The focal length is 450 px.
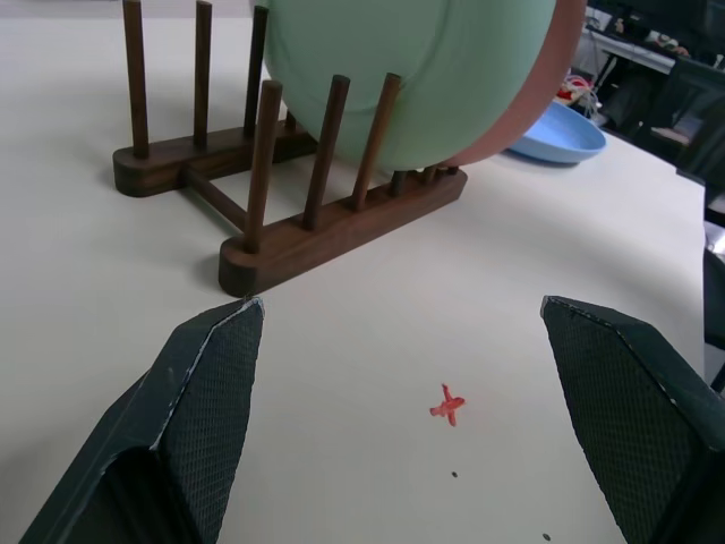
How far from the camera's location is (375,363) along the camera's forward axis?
0.670ft

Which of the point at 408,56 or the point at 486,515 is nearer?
the point at 486,515

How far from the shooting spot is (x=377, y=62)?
228 mm

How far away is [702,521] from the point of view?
6.0cm

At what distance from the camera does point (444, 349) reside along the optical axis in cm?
22.2

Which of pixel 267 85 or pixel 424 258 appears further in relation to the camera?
pixel 424 258

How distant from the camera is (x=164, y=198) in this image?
0.831 feet

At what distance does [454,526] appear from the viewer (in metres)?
0.155

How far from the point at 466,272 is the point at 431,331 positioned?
0.064 meters

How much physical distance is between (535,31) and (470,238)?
5.67 inches

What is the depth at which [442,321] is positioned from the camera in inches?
9.36

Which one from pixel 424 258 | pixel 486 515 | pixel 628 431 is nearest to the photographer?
pixel 628 431

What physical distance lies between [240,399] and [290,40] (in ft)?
0.769

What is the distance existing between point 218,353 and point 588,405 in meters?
0.069

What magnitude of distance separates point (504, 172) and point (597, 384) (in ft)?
1.216

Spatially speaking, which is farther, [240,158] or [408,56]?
[240,158]

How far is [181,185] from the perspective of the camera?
263 millimetres

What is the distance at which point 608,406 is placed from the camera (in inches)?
3.06

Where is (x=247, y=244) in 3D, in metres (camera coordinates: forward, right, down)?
(0.208, -0.053, -0.014)

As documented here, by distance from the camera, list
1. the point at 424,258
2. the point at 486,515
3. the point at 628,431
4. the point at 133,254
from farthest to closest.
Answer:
the point at 424,258 > the point at 133,254 > the point at 486,515 > the point at 628,431

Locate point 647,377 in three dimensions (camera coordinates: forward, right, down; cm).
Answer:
(6.7, 4.3, 1.6)

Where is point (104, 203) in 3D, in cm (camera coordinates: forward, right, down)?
(23.6, -13.7, -3.7)

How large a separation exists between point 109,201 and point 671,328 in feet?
1.152
